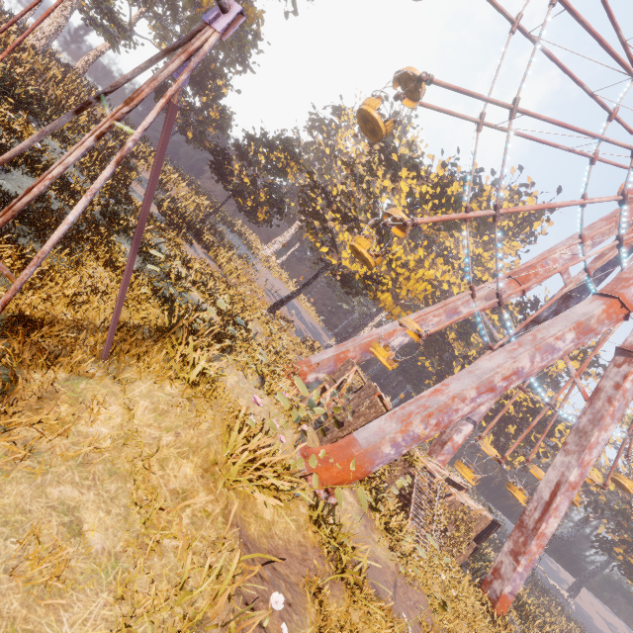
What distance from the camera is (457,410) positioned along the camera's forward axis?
1303 centimetres

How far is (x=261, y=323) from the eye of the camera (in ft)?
74.9

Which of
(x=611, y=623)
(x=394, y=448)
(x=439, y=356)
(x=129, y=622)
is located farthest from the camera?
(x=611, y=623)

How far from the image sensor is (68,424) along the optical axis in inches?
191

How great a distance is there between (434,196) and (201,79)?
27.8m

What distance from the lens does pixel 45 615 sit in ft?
11.1

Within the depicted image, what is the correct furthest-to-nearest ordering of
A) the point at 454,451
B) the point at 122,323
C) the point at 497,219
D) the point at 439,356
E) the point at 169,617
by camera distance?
the point at 439,356
the point at 454,451
the point at 497,219
the point at 122,323
the point at 169,617

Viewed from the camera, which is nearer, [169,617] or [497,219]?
[169,617]

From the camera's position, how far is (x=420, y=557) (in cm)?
1502

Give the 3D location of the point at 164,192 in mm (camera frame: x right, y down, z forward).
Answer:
(-14091, -11521, 29375)

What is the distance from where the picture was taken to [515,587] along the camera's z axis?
17219 millimetres

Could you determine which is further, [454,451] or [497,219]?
[454,451]

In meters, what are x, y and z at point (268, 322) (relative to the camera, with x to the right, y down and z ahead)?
(-3.74, 0.50, 24.66)

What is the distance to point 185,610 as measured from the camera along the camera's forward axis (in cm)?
421

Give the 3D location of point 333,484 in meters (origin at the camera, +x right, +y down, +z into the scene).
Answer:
(0.65, 6.26, 11.82)

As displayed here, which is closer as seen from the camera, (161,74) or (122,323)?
(161,74)

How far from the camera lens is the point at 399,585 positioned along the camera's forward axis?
11.0m

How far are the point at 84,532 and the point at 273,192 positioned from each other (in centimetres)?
3192

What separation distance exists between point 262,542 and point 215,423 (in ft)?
9.91

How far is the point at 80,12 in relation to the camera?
28531 mm

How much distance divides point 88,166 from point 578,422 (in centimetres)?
2917

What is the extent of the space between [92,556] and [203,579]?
1.50 meters

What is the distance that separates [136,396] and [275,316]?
23.5 m
